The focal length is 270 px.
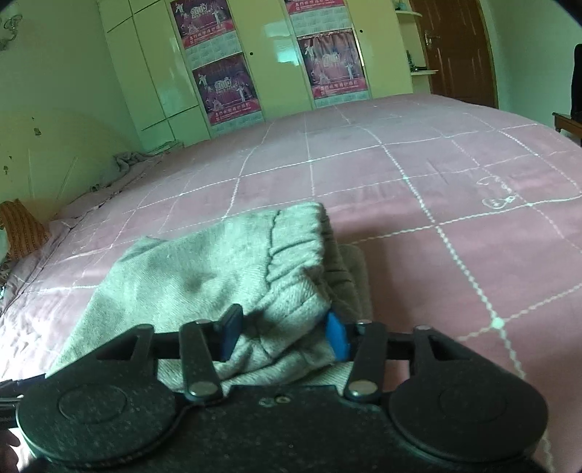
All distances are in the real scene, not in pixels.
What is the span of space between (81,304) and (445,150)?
68.0cm

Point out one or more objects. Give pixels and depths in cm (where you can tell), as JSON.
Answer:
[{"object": "brown door", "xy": [458, 51], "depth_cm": 160.0}, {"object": "pants", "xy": [218, 262]}]

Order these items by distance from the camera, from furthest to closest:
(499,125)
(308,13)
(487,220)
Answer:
(308,13) → (499,125) → (487,220)

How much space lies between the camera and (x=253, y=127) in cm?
116.5

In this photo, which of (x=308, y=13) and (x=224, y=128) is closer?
(x=308, y=13)

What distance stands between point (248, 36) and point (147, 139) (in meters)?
1.104

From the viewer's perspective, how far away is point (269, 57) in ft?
4.944

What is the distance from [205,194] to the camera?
541mm

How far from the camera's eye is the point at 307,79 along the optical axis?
158.4cm

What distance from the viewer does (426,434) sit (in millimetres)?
39

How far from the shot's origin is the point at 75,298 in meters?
0.360

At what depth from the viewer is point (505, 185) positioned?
0.927ft

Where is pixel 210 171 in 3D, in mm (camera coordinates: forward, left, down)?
(665, 186, -188)

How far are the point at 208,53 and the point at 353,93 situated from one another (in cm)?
104.1

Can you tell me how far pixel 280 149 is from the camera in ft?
2.143

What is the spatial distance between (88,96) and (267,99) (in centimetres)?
125.2

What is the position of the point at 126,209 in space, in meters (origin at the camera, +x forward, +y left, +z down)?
(0.655, 0.429, -0.097)

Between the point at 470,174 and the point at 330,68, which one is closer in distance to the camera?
the point at 470,174
